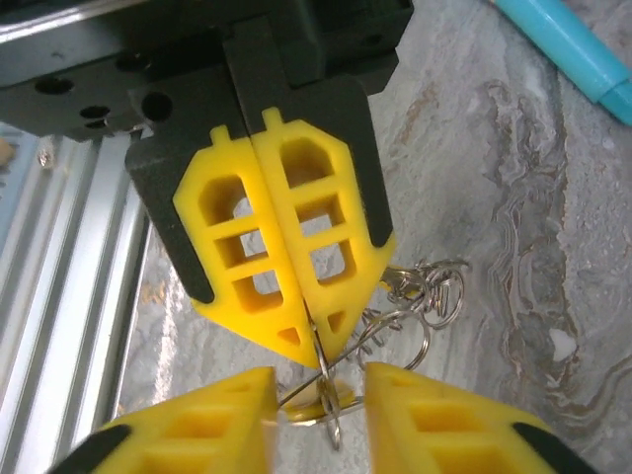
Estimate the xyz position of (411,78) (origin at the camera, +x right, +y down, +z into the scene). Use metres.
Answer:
(0.082, -0.139, 0.336)

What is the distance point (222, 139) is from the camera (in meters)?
0.083

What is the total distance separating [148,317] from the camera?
0.844ft

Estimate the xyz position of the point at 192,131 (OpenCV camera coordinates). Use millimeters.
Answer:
(-27, -23, 83)

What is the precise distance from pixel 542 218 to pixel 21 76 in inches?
12.53

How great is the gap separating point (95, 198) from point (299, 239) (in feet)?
0.842

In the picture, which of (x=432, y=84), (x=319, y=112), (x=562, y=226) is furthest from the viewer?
(x=432, y=84)

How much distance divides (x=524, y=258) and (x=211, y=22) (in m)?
0.276

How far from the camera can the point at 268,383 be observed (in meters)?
0.082

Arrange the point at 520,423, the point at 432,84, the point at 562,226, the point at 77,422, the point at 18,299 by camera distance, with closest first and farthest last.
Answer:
the point at 520,423 < the point at 77,422 < the point at 18,299 < the point at 562,226 < the point at 432,84

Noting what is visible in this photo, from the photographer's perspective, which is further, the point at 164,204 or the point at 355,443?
the point at 355,443

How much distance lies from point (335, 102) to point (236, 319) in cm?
5.6

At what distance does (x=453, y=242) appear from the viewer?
0.284 m

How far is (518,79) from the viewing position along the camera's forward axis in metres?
0.340

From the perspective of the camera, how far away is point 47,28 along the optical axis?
70 mm

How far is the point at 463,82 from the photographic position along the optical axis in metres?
0.336

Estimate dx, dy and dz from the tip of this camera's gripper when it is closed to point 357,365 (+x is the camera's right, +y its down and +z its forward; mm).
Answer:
(25, 48, 157)

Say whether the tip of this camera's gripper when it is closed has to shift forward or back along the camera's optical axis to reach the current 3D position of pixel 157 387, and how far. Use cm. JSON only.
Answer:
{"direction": "forward", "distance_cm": 14.9}

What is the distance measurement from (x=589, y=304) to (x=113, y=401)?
32.7cm

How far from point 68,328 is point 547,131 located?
39.5 centimetres

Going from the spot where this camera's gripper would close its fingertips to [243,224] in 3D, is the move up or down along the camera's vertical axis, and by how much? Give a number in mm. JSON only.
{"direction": "up", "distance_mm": 38}

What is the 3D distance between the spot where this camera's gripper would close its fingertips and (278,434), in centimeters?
16.7

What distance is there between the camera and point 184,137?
8.3 centimetres

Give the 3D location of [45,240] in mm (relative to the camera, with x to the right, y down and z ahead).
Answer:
(-194, 2, 273)

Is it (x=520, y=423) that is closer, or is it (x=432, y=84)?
(x=520, y=423)

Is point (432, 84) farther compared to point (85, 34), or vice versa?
point (432, 84)

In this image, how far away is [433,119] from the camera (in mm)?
321
